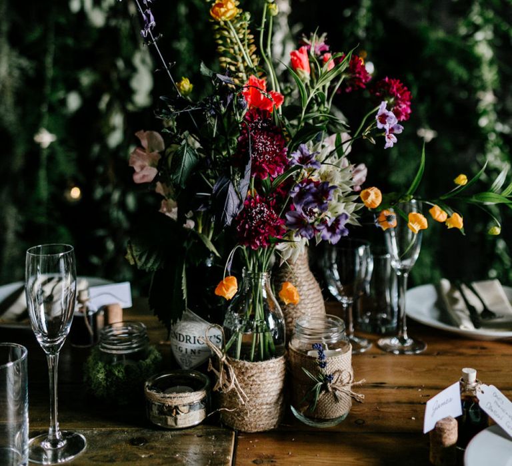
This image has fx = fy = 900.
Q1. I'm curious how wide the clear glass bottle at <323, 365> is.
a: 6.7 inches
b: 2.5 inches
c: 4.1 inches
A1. b

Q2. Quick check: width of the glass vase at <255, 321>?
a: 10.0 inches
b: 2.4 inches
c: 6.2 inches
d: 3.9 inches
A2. b

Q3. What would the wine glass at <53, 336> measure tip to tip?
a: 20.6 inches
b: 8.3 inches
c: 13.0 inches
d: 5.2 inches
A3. b

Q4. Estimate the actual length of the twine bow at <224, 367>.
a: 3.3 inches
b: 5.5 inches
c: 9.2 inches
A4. a

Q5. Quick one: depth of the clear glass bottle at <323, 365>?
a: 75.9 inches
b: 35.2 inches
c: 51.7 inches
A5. b

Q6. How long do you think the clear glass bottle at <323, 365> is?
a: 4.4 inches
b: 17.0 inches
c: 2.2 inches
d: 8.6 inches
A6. a

